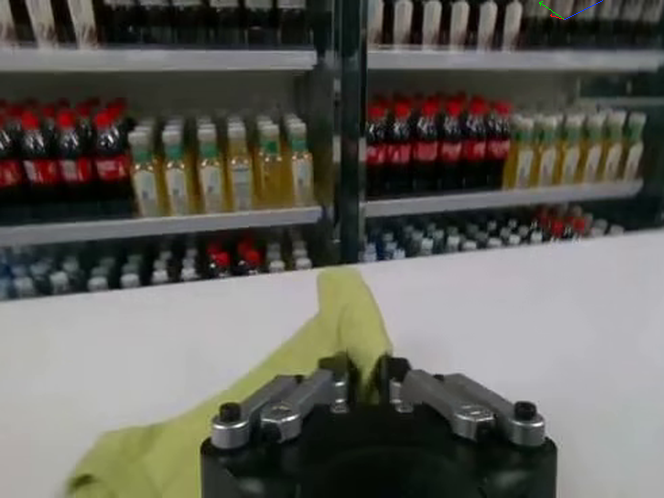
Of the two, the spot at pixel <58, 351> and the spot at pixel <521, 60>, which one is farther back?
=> the spot at pixel <521, 60>
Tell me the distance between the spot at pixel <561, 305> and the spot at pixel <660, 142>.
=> 1.038m
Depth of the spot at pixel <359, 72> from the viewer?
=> 0.930m
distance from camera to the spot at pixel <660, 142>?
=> 1.247m
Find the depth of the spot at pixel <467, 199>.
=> 1.187m
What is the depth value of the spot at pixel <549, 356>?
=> 0.438m
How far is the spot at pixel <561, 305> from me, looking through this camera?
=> 0.530m
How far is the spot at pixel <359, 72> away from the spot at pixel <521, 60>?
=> 0.460m
